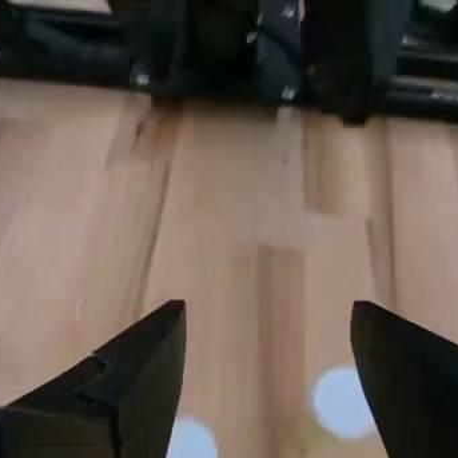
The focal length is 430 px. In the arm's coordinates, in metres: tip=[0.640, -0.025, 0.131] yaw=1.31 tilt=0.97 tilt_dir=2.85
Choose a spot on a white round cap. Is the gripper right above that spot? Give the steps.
White round cap: at (345, 399)
Spot straight below the gripper: (243, 429)
Error right in the image: about 0.034 m
Error up in the image: about -0.001 m
Image right, in the arm's axes = (cos(yaw), sin(yaw)) = (cos(1.31), sin(1.31)) = (0.258, 0.966)
Image up, in the arm's axes = (-sin(yaw), cos(yaw)) = (-0.966, 0.258)
Move = error right * image right + error up * image up = 0.034 * (0.258, 0.966) + (-0.001) * (-0.966, 0.258) = (0.010, 0.033) m
New position = tip + move = (0.640, -0.025) + (0.010, 0.033) = (0.650, 0.008) m
Distance to move = sqrt(0.010^2 + 0.033^2) = 0.034 m
Lined up (within 0.02 m)? 0.034 >= 0.02, so no
